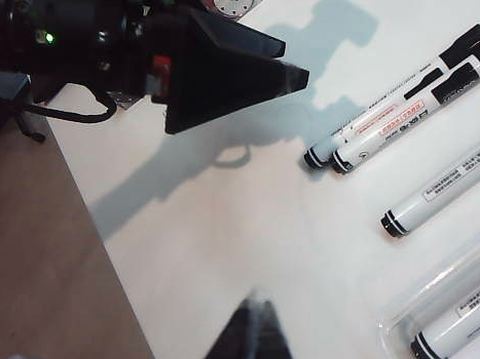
The axial distance from the jaws to the box at (479, 267) is 109 mm.
Compared with the jaws, the box at (479, 267) is off to the right.
